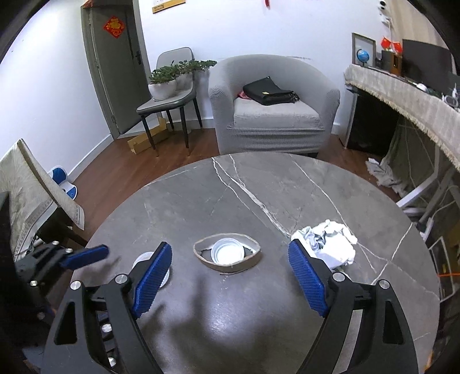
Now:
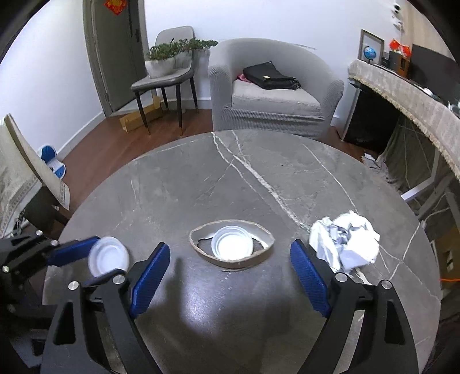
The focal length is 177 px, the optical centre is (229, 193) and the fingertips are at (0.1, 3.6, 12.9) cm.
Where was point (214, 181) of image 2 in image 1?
[214, 202]
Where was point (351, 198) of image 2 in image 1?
[337, 207]
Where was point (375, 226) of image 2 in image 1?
[359, 231]
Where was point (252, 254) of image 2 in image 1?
[243, 259]
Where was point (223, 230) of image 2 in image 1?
[221, 242]
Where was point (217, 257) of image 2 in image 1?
[215, 263]
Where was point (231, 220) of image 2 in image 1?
[227, 233]
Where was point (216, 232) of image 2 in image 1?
[215, 243]
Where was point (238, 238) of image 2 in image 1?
[232, 247]
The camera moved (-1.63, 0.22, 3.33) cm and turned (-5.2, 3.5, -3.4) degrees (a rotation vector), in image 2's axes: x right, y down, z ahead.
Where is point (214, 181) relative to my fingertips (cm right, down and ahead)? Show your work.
Same point in image 1: (214, 202)
Lens distortion: small
Corrected for the turn = (214, 202) rotated by (5.2, -3.5, 3.4) degrees = (203, 185)
Parallax in x = 203 - 214 = -11 px
Pixels from centre = 203 - 229 = -26 px
Depth = (focal length * move right - pixels from centre * move ahead) / parallax = (177 * (-1.63) - (-26) * 3.33) / (-11) = (-288.51 - (-86.58)) / (-11) = -201.93 / (-11) = 18.4 cm
Right of the camera = (x - centre x) * depth / focal length = (214 - 229) * 18.4 / 177 = -1.6 cm
Down from the camera = (y - centre y) * depth / focal length = (181 - 193) * 18.4 / 177 = -1.2 cm
From the fingertips = (right, down, depth) - fingertips = (-1.6, -1.2, 18.4) - (0.1, 3.6, 12.9) = (-1.7, -4.8, 5.5) cm
If I closed now, would that point be between the fingertips? no
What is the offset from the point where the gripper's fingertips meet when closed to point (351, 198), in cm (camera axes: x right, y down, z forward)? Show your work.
Same point in image 1: (337, 207)
Lens distortion: too large to triangulate
Estimated depth: about 16.9 cm
Right of the camera: about 14.0 cm
Down from the camera: about 0.5 cm
From the fingertips = (right, down, depth) - fingertips = (14.0, 0.5, 16.9) - (0.1, 3.6, 12.9) = (13.9, -3.1, 4.0) cm
If I closed now, would that point be between the fingertips? no
